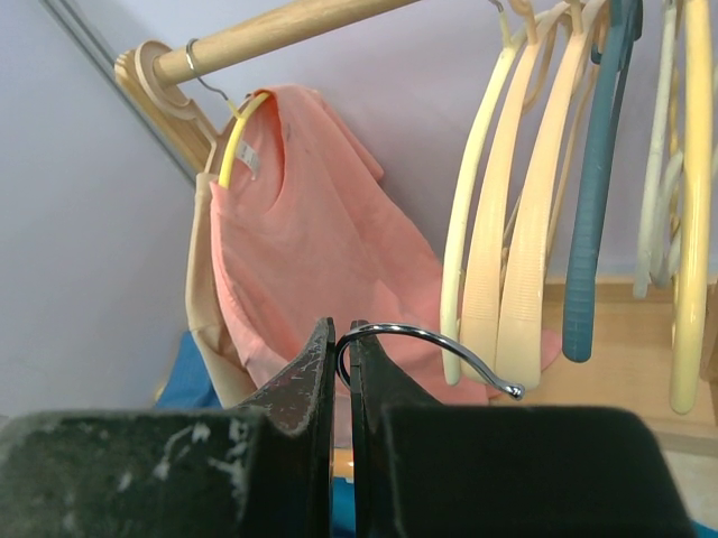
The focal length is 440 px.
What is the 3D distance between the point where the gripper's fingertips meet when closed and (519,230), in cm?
14.4

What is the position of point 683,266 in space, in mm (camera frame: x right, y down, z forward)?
(159, -3, 213)

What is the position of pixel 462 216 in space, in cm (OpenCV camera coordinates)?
(6.5, -3.5, 27.3)

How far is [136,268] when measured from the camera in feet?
2.667

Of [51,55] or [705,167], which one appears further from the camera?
[51,55]

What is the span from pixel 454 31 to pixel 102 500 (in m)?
0.633

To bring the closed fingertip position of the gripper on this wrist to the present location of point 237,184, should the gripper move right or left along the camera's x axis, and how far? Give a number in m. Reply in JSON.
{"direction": "left", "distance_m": 0.117}

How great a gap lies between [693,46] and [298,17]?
0.259m

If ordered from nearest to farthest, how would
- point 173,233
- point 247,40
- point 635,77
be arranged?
point 247,40, point 635,77, point 173,233

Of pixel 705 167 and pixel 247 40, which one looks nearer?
pixel 705 167

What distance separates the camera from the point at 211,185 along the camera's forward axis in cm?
39.4

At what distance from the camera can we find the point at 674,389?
0.225m

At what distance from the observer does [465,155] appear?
28.5 cm

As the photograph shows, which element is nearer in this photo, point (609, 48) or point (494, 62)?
point (609, 48)

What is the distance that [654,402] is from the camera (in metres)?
0.568

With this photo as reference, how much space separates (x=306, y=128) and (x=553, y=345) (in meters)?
0.481

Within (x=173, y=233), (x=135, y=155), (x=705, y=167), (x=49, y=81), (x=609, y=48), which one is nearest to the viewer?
(x=705, y=167)

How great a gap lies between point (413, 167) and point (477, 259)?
1.642 ft

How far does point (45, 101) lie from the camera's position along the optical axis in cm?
69.1

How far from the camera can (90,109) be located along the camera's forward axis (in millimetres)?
751

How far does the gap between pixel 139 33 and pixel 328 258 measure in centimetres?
49.8

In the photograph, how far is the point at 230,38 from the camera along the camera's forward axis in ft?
1.217

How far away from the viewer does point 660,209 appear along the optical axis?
0.687 ft

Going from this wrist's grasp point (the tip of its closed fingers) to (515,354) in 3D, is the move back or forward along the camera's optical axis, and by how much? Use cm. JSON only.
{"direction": "forward", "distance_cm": 10.3}

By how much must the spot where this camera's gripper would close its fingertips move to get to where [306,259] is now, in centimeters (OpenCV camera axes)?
(-5.7, -3.6, 36.9)

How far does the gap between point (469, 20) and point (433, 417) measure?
0.614 m

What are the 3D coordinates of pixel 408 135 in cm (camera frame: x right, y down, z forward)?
(7.9, -21.7, 69.3)
